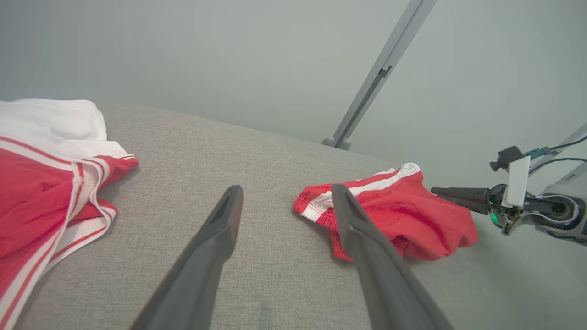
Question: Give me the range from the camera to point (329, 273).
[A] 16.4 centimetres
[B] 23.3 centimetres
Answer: [B]

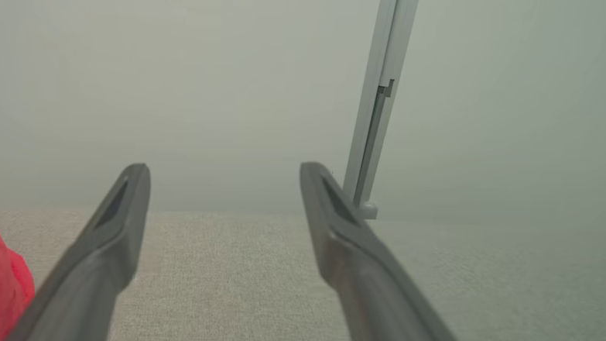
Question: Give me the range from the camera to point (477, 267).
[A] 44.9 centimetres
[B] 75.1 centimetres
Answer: [A]

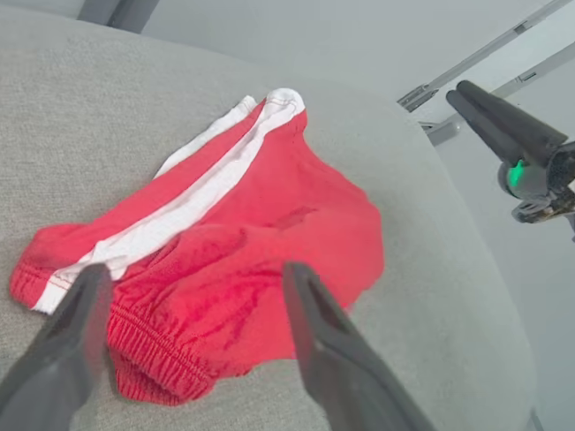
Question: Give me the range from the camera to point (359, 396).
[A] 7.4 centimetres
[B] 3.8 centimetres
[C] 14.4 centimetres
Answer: [A]

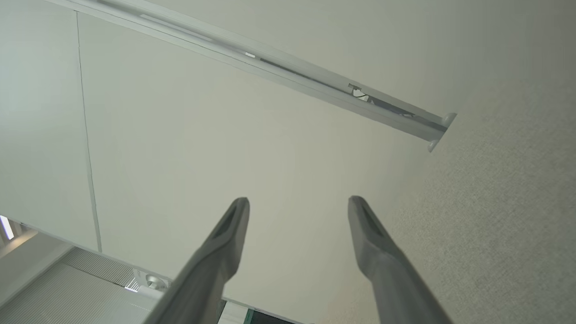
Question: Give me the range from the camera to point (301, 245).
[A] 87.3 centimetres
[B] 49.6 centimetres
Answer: [A]

